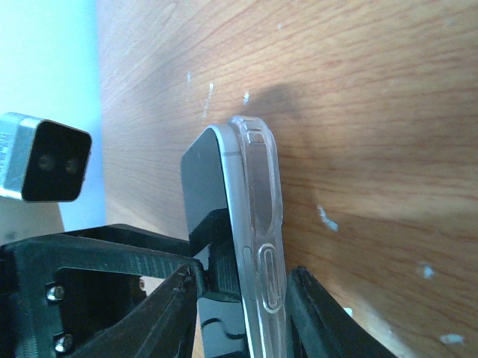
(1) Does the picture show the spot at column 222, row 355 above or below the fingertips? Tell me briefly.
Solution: The spot at column 222, row 355 appears below the fingertips in the picture.
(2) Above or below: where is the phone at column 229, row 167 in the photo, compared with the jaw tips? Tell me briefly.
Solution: In the photo, the phone at column 229, row 167 is above the jaw tips.
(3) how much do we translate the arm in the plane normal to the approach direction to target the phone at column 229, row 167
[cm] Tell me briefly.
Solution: Translate 0.5 centimetres left and 3.1 centimetres up.
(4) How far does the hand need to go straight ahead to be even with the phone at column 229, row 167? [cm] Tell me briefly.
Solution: I'd say 1.8 centimetres.
